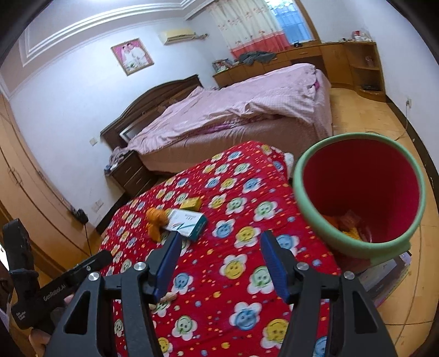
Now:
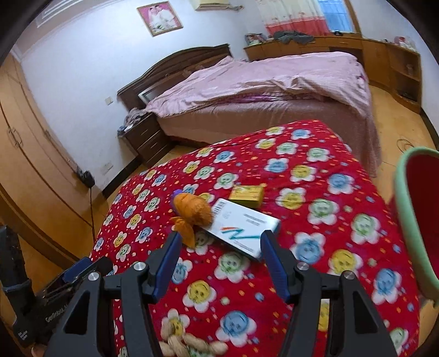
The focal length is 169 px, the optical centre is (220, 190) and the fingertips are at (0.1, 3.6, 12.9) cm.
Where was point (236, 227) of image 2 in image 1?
[180, 223]
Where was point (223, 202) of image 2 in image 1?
[175, 210]
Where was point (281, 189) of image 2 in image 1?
[212, 197]
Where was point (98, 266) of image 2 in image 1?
[98, 258]
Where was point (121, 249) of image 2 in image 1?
[116, 255]
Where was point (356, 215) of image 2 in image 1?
[259, 203]
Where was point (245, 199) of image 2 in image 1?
[188, 207]
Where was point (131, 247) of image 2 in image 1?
[123, 252]
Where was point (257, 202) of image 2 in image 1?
[195, 207]
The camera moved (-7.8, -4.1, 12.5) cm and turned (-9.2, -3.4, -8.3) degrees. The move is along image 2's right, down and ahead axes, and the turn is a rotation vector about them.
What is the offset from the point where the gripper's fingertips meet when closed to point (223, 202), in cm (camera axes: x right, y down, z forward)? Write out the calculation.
In image 1: (175, 210)
Lens distortion: small
Without the rotation = (175, 210) rotated by (9.2, 3.4, 8.3) degrees = (185, 177)
Shift in x = 185 − 223 = -38 px
Pixels from centre = 185 − 220 = -35 px
Depth = (focal length × move right − pixels from centre × move ahead) ÷ shift = (169 × (-7.8) − (-35) × 12.5) ÷ (-38) = (-1318.2 − (-437.5)) ÷ (-38) = -880.7 ÷ (-38) = 23.2 cm
Right of the camera = (x − centre x) × depth ÷ focal length = (223 − 220) × 23.2 ÷ 169 = 0.4 cm
Down from the camera = (y − centre y) × depth ÷ focal length = (202 − 190) × 23.2 ÷ 169 = 1.6 cm
Offset = (right, down, depth) − fingertips = (0.4, 1.6, 23.2) − (0.1, 3.6, 12.9) = (0.3, -2.0, 10.3) cm
Between the fingers? no
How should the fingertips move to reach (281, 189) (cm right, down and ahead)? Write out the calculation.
In image 1: (212, 197)
Lens distortion: small
Without the rotation = (212, 197) rotated by (9.2, 3.4, 8.3) degrees = (223, 169)
Shift in x = 223 − 281 = -58 px
Pixels from centre = 223 − 220 = 3 px
Depth = (focal length × move right − pixels from centre × move ahead) ÷ shift = (169 × (-7.8) − 3 × 12.5) ÷ (-58) = (-1318.2 − 37.5) ÷ (-58) = -1355.7 ÷ (-58) = 23.4 cm
Right of the camera ≈ 8.9 cm
Down from the camera ≈ -0.1 cm
Offset = (right, down, depth) − fingertips = (8.9, -0.1, 23.4) − (0.1, 3.6, 12.9) = (8.8, -3.7, 10.5) cm
Between the fingers? no
